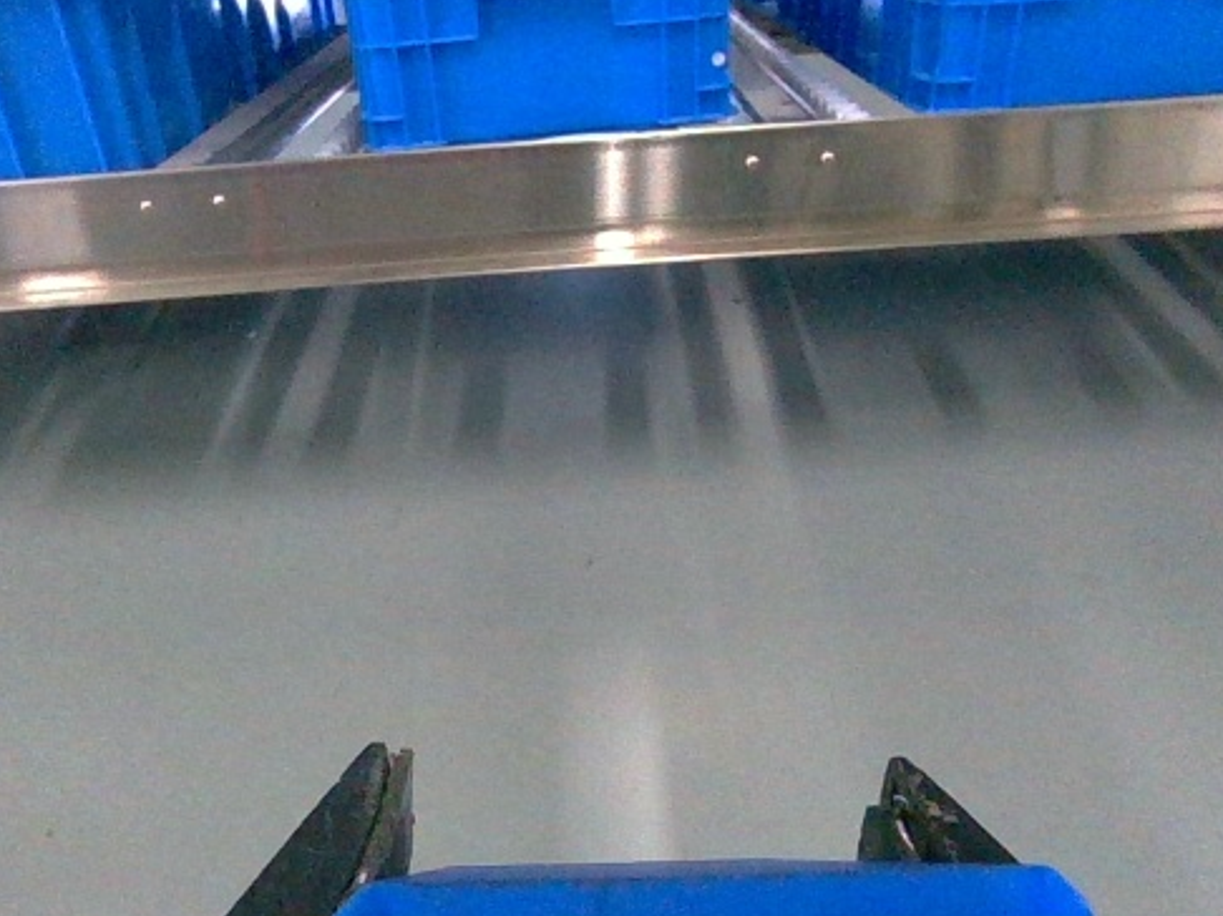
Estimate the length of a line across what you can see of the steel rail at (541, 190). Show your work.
Real span ≈ 9.7 cm
Opposite edges: (538, 141), (547, 269)
Span in the image = √((547 − 538)² + (269 − 141)²) = 128 px
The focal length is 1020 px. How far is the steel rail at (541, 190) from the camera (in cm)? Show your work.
Distance = focal length × real span / span in the image = 1020 × 9.7 / 128 = 77.3 cm
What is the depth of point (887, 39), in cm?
90.4
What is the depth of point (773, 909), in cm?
6.3
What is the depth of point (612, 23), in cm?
81.2
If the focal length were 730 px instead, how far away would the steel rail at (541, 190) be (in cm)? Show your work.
Distance = focal length × real span / span in the image = 730 × 9.7 / 128 = 55.3 cm
